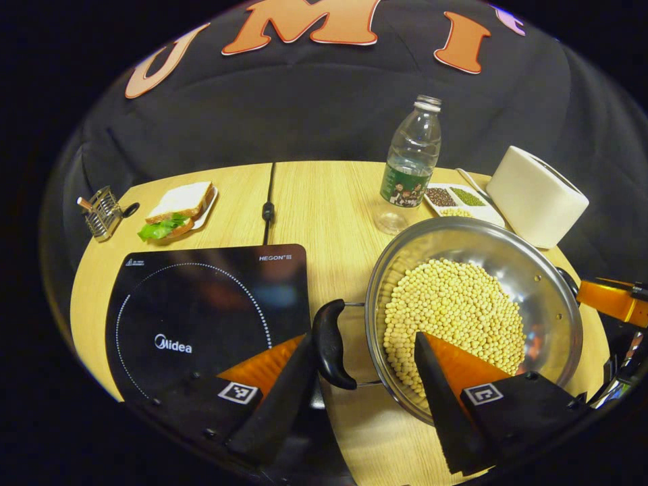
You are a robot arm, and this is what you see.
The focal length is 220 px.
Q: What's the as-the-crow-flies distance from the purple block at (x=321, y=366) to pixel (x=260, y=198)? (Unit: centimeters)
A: not visible
Q: Where in the image do you see a light wooden table, and how far from the camera (in centimeters)?
A: (x=328, y=202), 34.0 centimetres
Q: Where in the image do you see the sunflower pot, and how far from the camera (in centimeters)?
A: not visible
Q: Estimate the real-world distance between pixel (x=231, y=355) and pixel (x=343, y=163). (Unit: centimeters)
A: 44.2
Q: What's the as-the-crow-flies distance from pixel (x=279, y=119) to pixel (x=289, y=178)? (Unit: centimeters)
A: 16.8
